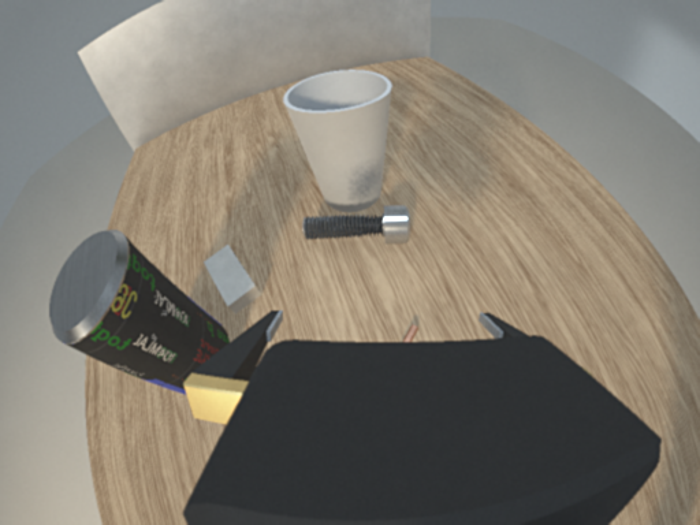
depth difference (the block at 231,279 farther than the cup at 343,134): 1.4 inches.
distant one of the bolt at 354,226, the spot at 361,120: The bolt at 354,226.
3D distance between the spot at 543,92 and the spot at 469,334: 102.8 inches.
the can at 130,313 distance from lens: 4.2 inches.
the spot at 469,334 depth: 7.6 inches.
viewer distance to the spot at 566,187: 10.2 inches.
